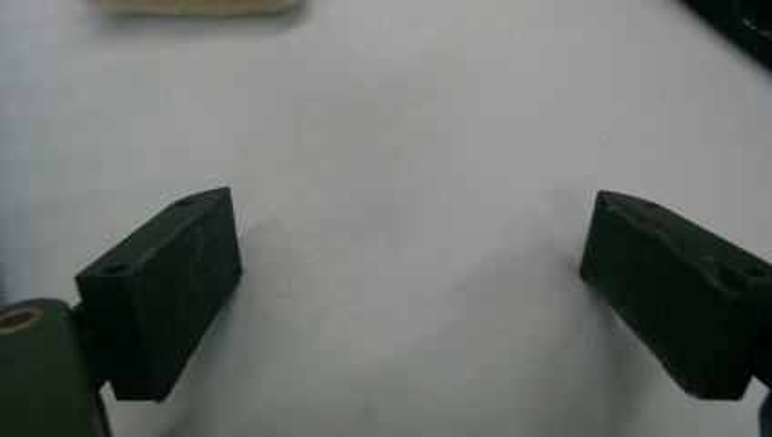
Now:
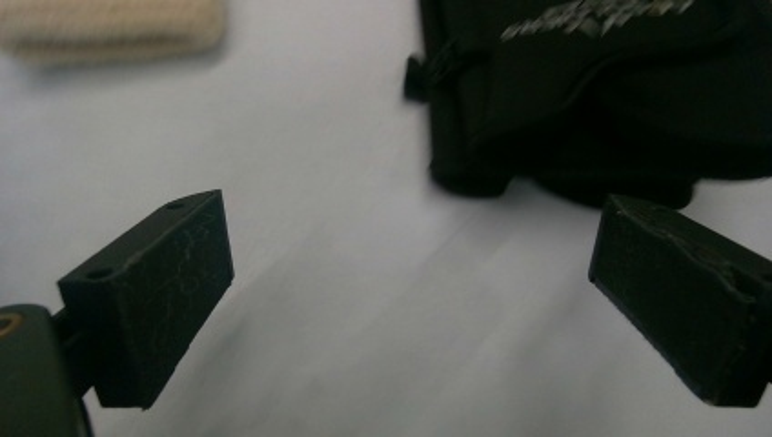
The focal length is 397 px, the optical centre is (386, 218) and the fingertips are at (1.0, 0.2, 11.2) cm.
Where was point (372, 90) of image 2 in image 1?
[456, 66]
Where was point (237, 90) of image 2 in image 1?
[313, 56]
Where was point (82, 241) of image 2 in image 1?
[124, 206]
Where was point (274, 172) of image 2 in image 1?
[336, 152]
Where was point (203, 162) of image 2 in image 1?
[260, 134]
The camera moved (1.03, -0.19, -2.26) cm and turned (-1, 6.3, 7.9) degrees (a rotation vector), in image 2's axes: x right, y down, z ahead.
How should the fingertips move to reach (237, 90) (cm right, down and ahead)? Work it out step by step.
Match in image 1: (313, 56)
Lens distortion: small
With the camera's turn undone = (313, 56) rotated by (1, -6.3, -7.9) degrees = (243, 58)
Disparity in y = 58 - 90 = -32 px
Pixels from centre = 58 - 218 = -160 px
Depth = (focal length * move down - pixels from centre * move ahead) / disparity = (397 * (-0.19) - (-160) * (-2.26)) / (-32) = (-75.43 - 361.6) / (-32) = -437.03 / (-32) = 13.7 cm
Right of the camera = (x - centre x) * depth / focal length = (237 - 386) * 13.7 / 397 = -5.1 cm
Down from the camera = (y - centre y) * depth / focal length = (90 - 218) * 13.7 / 397 = -4.4 cm
Offset = (right, down, depth) - fingertips = (-5.1, -4.4, 13.7) - (1.0, 0.2, 11.2) = (-6.1, -4.6, 2.5) cm
Is that point where the fingertips would close? no
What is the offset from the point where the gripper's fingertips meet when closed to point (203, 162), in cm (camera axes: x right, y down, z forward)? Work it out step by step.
Match in image 1: (260, 134)
Lens distortion: small
With the camera's turn undone = (260, 134) rotated by (1, -6.3, -7.9) degrees = (198, 145)
Disparity in y = 145 - 162 = -17 px
Pixels from centre = 145 - 218 = -73 px
Depth = (focal length * move down - pixels from centre * move ahead) / disparity = (397 * (-0.19) - (-73) * (-2.26)) / (-17) = (-75.43 - 164.98) / (-17) = -240.41 / (-17) = 14.1 cm
Right of the camera = (x - centre x) * depth / focal length = (203 - 386) * 14.1 / 397 = -6.5 cm
Down from the camera = (y - centre y) * depth / focal length = (162 - 218) * 14.1 / 397 = -2.0 cm
Offset = (right, down, depth) - fingertips = (-6.5, -2.0, 14.1) - (1.0, 0.2, 11.2) = (-7.5, -2.2, 2.9) cm
Is that point where the fingertips would close? no
